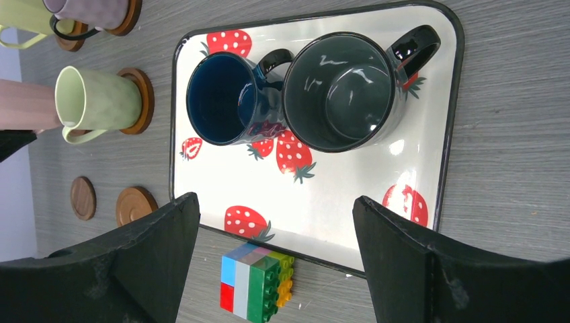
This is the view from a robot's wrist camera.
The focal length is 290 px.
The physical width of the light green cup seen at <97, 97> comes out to 12.0cm.
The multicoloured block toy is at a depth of 30.8cm.
